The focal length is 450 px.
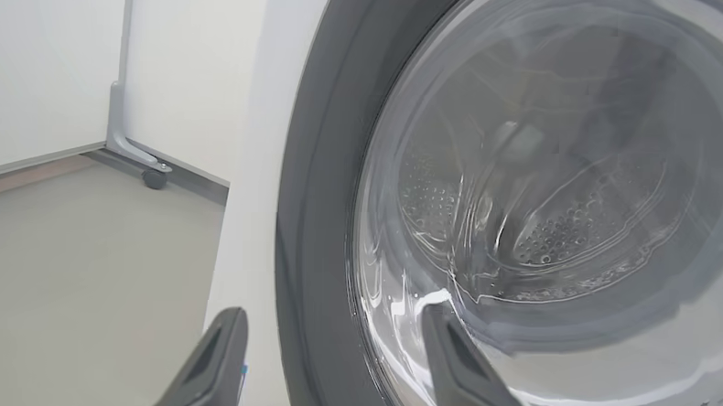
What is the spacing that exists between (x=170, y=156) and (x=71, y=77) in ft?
0.836

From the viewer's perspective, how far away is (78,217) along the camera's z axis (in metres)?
0.846

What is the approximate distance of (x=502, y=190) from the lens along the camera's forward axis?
388mm

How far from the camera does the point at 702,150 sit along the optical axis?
34.2 centimetres

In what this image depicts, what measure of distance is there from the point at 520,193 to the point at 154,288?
62.3cm

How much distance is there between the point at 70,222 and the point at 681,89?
3.051 ft

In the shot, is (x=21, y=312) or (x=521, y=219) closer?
(x=521, y=219)

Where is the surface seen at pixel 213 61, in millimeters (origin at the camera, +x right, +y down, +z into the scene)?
(-306, -293, 933)

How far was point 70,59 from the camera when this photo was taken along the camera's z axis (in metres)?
0.874

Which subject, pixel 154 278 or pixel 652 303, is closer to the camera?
pixel 652 303

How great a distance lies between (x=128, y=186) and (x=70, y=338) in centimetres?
47.9

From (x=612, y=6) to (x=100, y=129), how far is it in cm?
104.5

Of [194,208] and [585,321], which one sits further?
[194,208]

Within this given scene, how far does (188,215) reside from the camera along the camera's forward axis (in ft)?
3.246

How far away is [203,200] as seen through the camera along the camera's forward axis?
1.061m

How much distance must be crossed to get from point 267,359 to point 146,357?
263 mm

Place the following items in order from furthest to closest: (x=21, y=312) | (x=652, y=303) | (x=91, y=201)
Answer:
1. (x=91, y=201)
2. (x=21, y=312)
3. (x=652, y=303)

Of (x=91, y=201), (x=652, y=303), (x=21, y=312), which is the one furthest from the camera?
(x=91, y=201)

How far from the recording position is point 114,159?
1050mm

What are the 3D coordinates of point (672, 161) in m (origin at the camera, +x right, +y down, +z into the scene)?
(0.231, -0.030, 0.353)

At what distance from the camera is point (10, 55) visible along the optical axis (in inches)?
30.16

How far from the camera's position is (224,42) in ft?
2.997

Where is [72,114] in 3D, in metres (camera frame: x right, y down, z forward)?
(-0.620, -0.192, 0.930)
